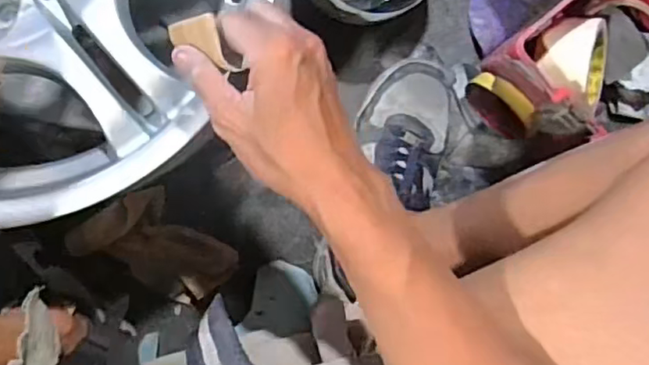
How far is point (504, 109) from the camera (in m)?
0.638
